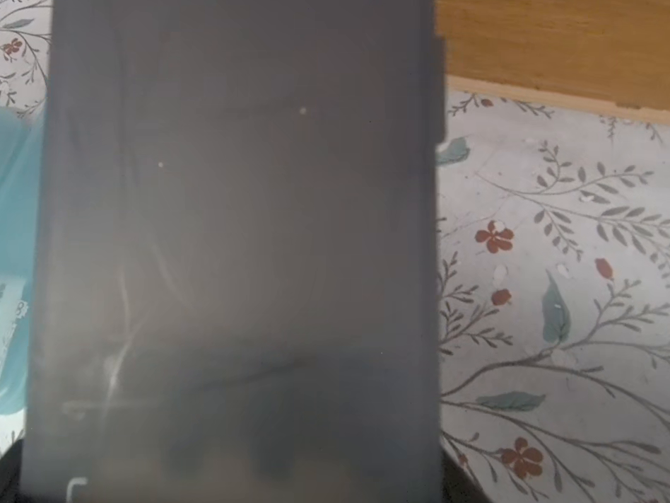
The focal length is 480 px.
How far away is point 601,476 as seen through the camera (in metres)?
0.25

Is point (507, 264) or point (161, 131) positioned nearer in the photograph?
point (161, 131)

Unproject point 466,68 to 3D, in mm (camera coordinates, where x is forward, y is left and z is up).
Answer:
(291, -71, 99)

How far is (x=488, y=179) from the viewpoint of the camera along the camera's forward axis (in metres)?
0.29

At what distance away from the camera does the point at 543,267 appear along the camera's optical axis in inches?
10.91

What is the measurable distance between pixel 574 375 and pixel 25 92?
38.8 centimetres

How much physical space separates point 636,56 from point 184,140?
11.61 inches

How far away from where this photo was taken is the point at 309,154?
2.87 inches

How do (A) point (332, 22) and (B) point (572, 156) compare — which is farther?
(B) point (572, 156)

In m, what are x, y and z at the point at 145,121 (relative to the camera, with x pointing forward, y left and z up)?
(0.069, 0.030, 0.019)

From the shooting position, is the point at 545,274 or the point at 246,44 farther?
the point at 545,274

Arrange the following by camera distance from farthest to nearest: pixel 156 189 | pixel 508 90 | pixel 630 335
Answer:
pixel 508 90 > pixel 630 335 > pixel 156 189

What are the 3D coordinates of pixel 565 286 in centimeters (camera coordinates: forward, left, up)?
(27.4, -10.8, -1.4)

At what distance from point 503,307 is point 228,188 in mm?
224

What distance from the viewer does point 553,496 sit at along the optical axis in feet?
0.81

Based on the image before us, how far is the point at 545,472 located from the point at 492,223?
0.363ft

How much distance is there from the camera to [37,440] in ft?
0.22

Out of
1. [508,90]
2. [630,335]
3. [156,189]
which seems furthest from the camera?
[508,90]

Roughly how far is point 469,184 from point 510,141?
34mm

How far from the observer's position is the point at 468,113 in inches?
12.03

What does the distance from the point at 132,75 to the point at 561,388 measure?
24.5 centimetres

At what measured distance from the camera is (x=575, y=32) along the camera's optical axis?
0.971ft

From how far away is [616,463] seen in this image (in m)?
0.25
